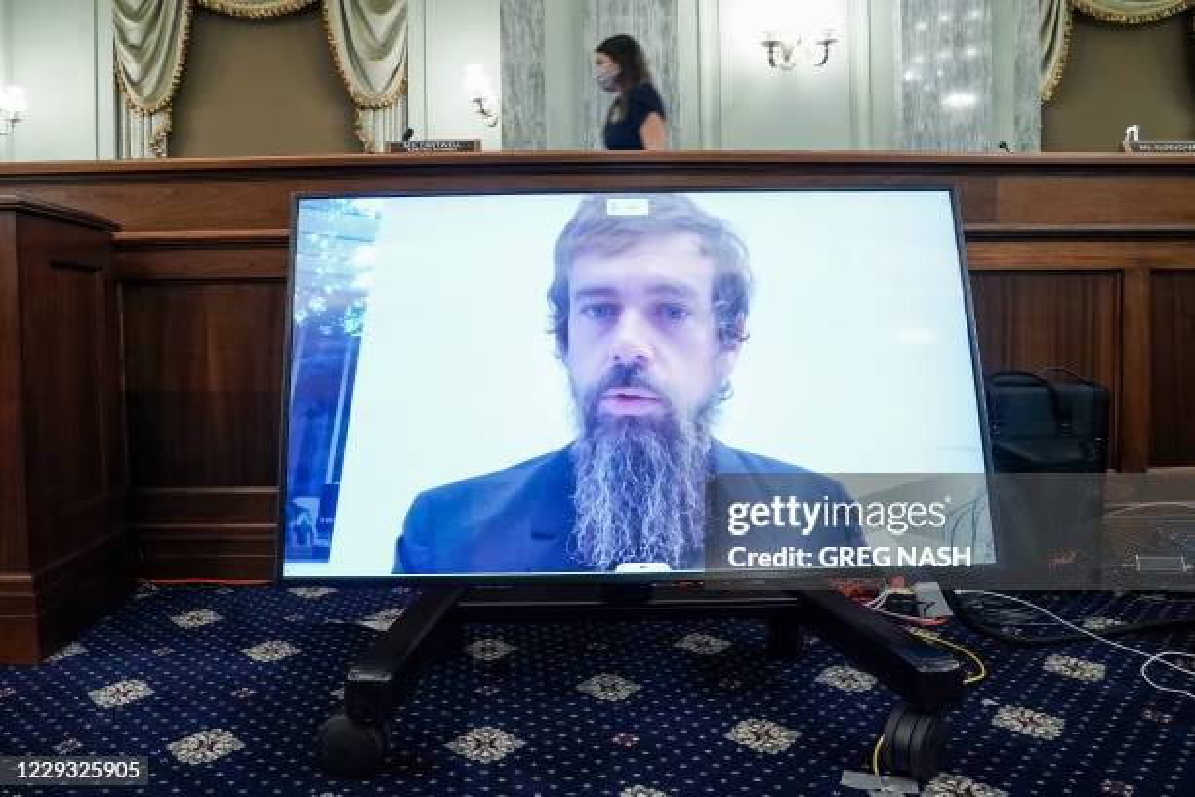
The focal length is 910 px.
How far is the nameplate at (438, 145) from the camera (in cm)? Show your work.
Endpoints: (384, 145), (481, 145)
Physical size ≈ 29.0 cm
Apparent size = 481 − 384 = 97 px
Distance = focal length × physical size ÷ apparent size = 910 × 29.0 ÷ 97 = 272.1 cm
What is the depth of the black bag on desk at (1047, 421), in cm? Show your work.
Endpoints: (989, 421), (1109, 421)
Physical size ≈ 22.8 cm
Apparent size = 1109 − 989 = 120 px
Distance = focal length × physical size ÷ apparent size = 910 × 22.8 ÷ 120 = 172.9 cm
